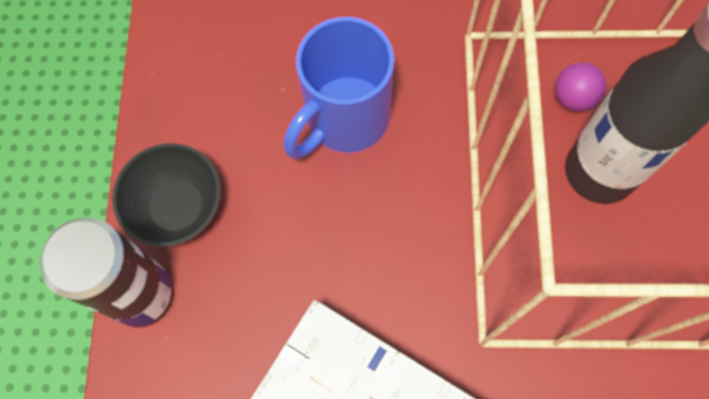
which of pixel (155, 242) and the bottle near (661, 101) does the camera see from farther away I'd go with pixel (155, 242).
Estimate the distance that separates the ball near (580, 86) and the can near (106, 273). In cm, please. It comes to 38.5 centimetres.
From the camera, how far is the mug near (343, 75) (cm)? About 62.2 centimetres from the camera.
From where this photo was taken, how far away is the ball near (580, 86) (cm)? 58.2 centimetres.
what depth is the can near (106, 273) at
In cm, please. Roughly 44.4 centimetres from the viewpoint.
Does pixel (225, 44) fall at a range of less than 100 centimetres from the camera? yes
